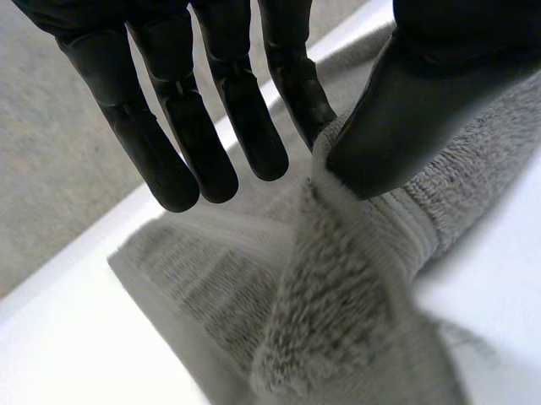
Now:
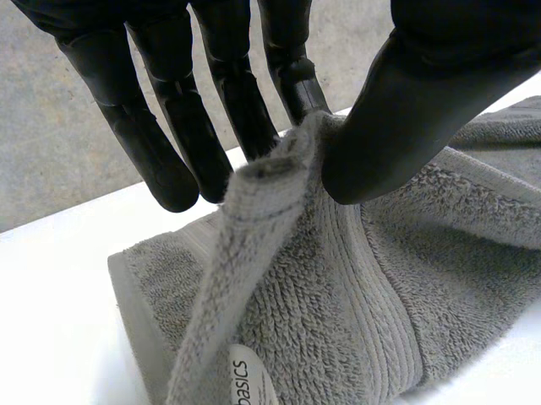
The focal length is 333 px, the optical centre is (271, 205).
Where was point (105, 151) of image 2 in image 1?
[83, 181]
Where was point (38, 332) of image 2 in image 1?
[75, 340]
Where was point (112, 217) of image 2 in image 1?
[109, 233]
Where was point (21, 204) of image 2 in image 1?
[28, 252]
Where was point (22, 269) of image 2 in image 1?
[48, 302]
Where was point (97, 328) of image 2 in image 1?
[120, 318]
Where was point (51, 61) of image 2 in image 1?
[2, 117]
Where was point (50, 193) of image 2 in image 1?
[49, 234]
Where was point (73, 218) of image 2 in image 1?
[77, 247]
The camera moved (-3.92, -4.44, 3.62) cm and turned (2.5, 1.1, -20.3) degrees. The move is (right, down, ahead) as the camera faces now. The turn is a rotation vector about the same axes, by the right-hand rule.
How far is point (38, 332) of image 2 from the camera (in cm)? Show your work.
Match in image 1: (75, 340)
Lens distortion: small
Without the rotation = (75, 340) rotated by (-2.5, -1.1, 20.3) degrees = (25, 278)
Shift in y = 278 − 332 = -54 px
Pixels from centre = 278 − 205 = 73 px
Depth = (focal length × move down − pixels from centre × move ahead) ÷ shift = (333 × (-4.44) − 73 × 3.62) ÷ (-54) = (-1478.52 − 264.26) ÷ (-54) = -1742.78 ÷ (-54) = 32.3 cm
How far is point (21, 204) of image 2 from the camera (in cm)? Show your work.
Match in image 1: (28, 252)
Lens distortion: small
Without the rotation = (28, 252) rotated by (-2.5, -1.1, 20.3) degrees = (14, 177)
Shift in y = 177 − 204 = -27 px
Pixels from centre = 177 − 205 = -28 px
Depth = (focal length × move down − pixels from centre × move ahead) ÷ shift = (333 × (-4.44) − (-28) × 3.62) ÷ (-27) = (-1478.52 − (-101.36)) ÷ (-27) = -1377.16 ÷ (-27) = 51.0 cm
